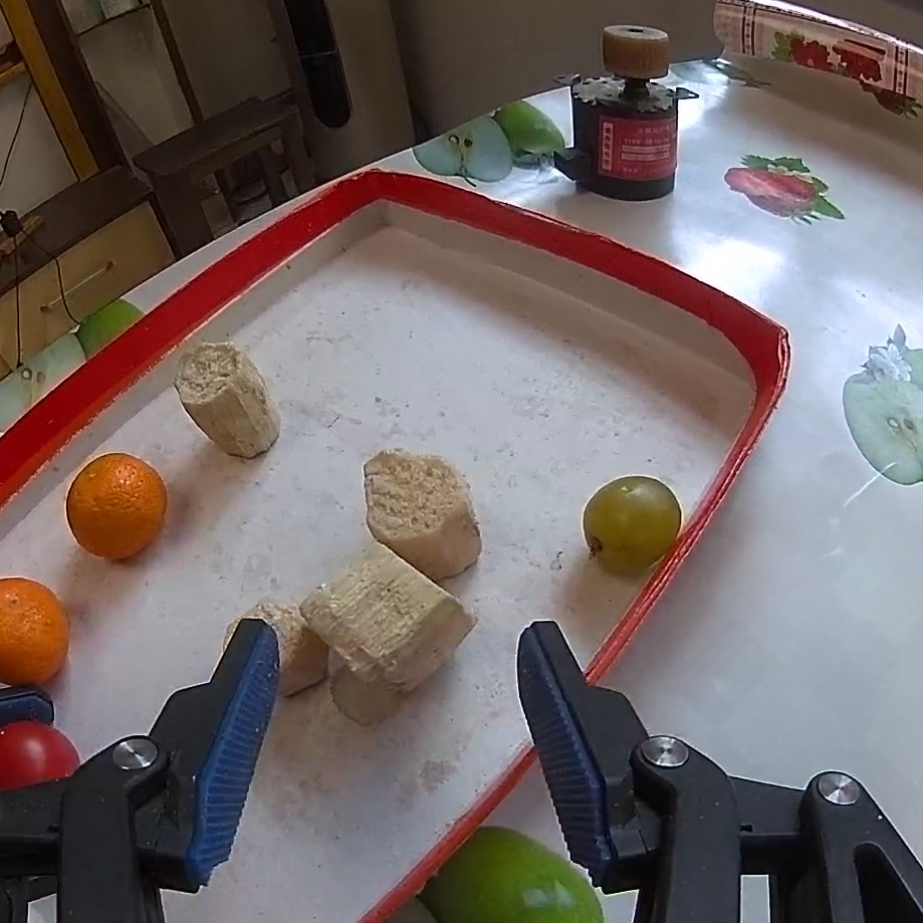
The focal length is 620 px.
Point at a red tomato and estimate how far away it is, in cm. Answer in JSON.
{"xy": [23, 751], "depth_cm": 13.6}
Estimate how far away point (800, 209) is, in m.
0.265
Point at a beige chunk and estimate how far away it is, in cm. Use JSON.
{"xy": [224, 394], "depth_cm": 19.0}
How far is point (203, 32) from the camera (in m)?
1.478
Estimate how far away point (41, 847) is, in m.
0.062
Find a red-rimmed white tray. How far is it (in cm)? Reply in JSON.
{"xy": [414, 311], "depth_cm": 24.6}
